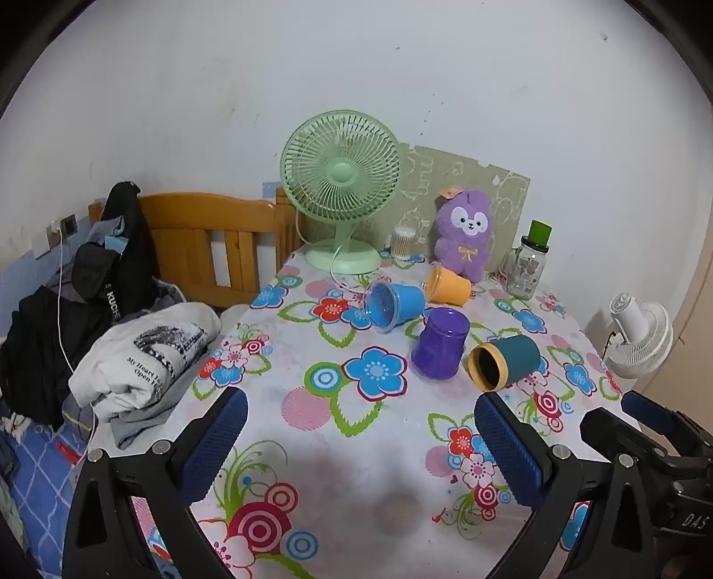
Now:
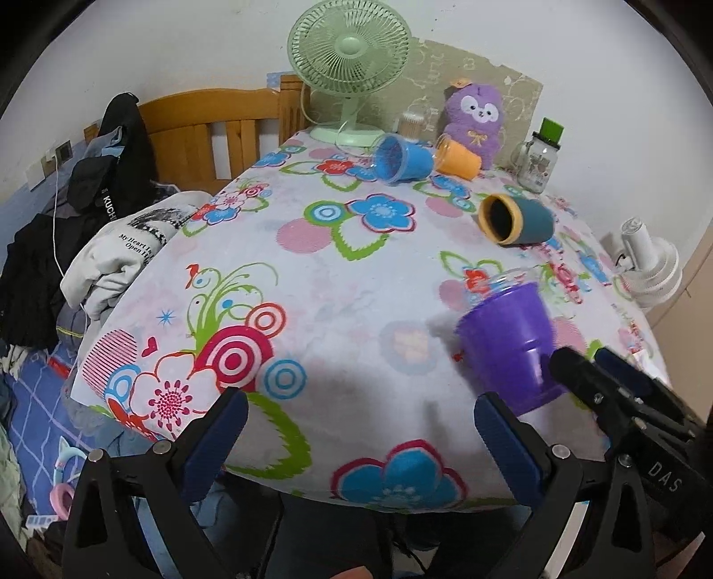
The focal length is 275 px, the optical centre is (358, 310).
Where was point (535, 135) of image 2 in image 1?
[523, 240]
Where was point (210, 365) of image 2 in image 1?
[241, 533]
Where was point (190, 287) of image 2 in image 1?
hidden
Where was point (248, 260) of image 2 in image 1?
[259, 437]
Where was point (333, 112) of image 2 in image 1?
[327, 226]
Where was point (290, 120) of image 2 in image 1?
[286, 237]
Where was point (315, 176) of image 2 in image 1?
[312, 325]
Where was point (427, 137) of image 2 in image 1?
[419, 250]
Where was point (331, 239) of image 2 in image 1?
[330, 413]
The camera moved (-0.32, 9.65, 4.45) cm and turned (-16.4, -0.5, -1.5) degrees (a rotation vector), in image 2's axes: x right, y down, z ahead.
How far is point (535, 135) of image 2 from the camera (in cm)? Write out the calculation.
In image 1: (523, 240)
Lens distortion: too large to triangulate
Depth by eye ≈ 41.7 cm
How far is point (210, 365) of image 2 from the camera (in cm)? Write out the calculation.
In image 1: (241, 533)
Lens distortion: too large to triangulate
Depth by eye ≈ 16.1 cm
